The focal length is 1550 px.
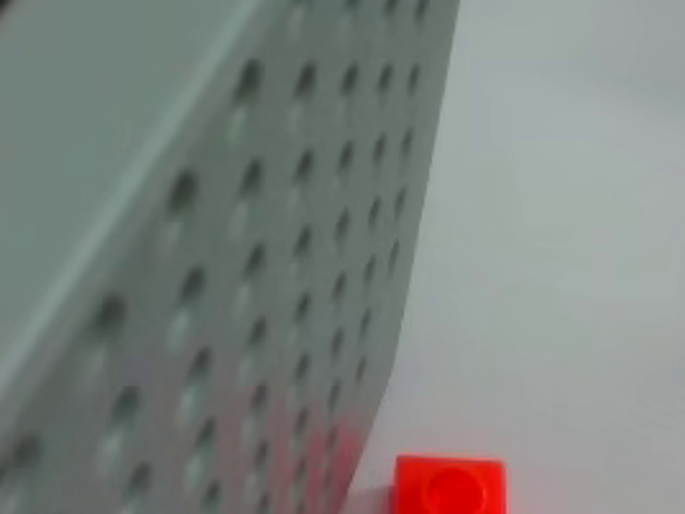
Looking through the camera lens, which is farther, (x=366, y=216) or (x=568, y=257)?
(x=568, y=257)

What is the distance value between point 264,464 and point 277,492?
0.47 inches

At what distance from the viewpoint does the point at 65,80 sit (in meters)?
0.066

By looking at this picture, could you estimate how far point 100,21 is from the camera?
68mm

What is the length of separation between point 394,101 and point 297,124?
0.037 metres

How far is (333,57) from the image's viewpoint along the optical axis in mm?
125

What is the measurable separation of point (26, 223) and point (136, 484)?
51mm

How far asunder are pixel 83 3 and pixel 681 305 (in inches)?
7.79

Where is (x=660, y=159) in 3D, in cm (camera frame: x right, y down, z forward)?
(5.5, -1.7, 27.2)

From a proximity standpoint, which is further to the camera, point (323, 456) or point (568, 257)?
point (568, 257)

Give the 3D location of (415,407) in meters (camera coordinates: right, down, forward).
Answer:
(0.011, 0.023, 0.242)

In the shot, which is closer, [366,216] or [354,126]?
[354,126]

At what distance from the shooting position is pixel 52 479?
93mm

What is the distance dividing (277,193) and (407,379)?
127mm

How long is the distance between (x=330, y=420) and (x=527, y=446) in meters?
0.063

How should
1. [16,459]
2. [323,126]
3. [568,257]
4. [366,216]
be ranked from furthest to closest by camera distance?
[568,257], [366,216], [323,126], [16,459]

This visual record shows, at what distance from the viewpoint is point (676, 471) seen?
0.237 m

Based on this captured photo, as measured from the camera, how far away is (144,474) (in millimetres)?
111

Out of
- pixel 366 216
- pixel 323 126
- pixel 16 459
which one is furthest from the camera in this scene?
pixel 366 216

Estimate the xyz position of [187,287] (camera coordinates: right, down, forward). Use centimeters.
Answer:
(-1.1, 0.2, 10.6)

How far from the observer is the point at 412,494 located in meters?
0.223

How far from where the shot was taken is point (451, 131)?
0.274m

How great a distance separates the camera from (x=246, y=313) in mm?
125
